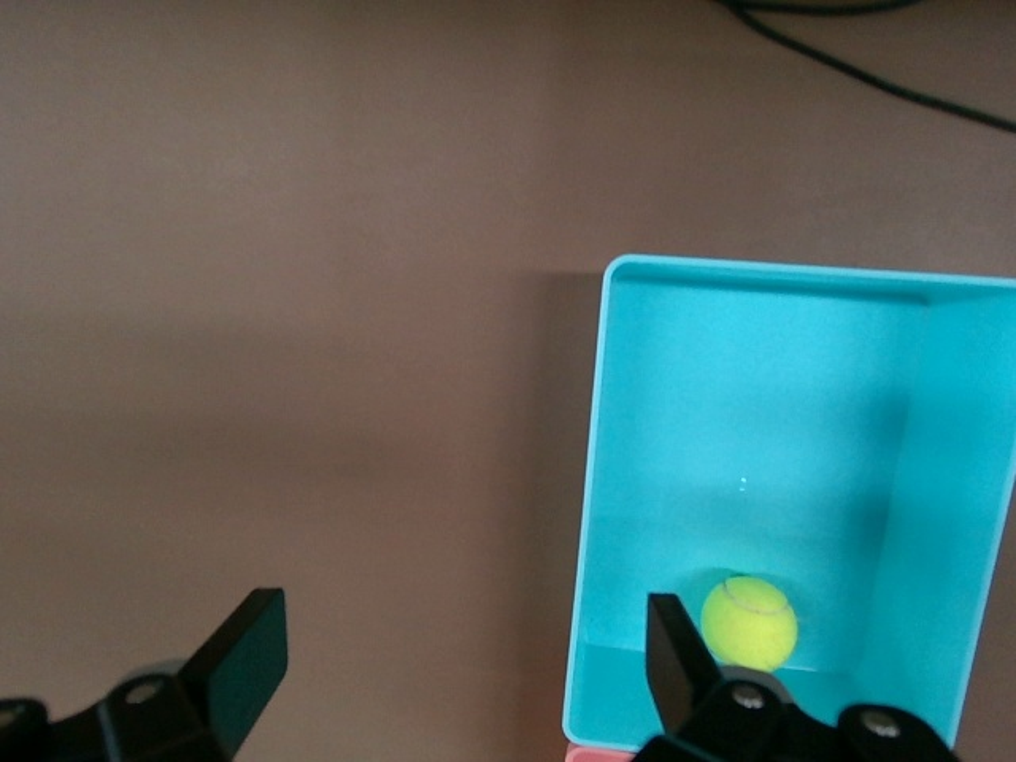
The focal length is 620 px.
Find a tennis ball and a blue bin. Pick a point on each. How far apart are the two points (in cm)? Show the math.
Tennis ball: pixel (750, 623), depth ≈ 42.6 cm
Blue bin: pixel (805, 424), depth ≈ 44.7 cm
Difference across the image ≈ 14.6 cm
Depth difference = 44.7 - 42.6 = 2.1 cm
Distance = √(difference across the image² + depth difference²) = √(14.6² + 2.1²) = 14.8 cm
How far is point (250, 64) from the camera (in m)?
0.448
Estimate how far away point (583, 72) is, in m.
0.424
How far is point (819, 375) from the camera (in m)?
0.439
